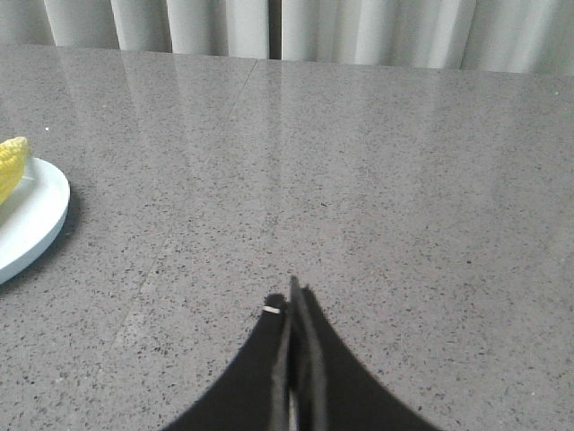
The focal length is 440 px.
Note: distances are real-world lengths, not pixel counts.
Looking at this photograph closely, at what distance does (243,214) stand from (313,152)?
4.85 inches

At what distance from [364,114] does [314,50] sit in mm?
209

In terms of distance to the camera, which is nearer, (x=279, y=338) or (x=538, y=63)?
(x=279, y=338)

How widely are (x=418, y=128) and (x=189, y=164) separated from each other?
0.260 m

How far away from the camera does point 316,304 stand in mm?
102

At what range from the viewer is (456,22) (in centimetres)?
61.7

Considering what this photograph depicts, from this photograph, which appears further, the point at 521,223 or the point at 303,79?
the point at 303,79

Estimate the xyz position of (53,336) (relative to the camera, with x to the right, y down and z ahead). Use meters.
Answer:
(-0.144, 0.082, 0.278)

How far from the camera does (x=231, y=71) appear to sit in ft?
2.078

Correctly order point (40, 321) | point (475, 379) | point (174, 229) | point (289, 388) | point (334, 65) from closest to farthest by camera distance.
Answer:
point (289, 388) < point (475, 379) < point (40, 321) < point (174, 229) < point (334, 65)

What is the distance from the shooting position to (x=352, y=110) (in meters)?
0.539

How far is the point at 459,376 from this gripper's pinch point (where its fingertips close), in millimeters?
188

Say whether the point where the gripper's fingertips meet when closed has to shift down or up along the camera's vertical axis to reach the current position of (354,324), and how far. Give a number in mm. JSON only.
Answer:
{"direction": "down", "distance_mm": 46}

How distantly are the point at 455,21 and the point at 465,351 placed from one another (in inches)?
19.66

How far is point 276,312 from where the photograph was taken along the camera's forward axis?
99 millimetres

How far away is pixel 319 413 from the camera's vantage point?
0.064 m

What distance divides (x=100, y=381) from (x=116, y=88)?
42.6cm

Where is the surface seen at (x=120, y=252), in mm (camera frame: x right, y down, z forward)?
(-124, 36, 337)

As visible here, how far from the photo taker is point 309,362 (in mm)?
80

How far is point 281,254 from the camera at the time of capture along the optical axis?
1.108ft

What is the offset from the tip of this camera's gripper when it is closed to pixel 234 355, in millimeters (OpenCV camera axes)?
(-33, 59, 153)

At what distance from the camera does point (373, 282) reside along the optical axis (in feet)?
1.040

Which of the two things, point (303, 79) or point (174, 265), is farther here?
point (303, 79)

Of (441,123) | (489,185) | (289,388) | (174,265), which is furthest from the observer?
(441,123)

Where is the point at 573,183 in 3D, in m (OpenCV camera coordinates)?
(0.273, -0.020, 0.421)

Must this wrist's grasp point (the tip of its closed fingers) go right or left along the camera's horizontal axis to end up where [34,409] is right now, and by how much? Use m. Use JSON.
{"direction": "left", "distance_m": 0.138}

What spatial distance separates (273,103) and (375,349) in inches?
14.13
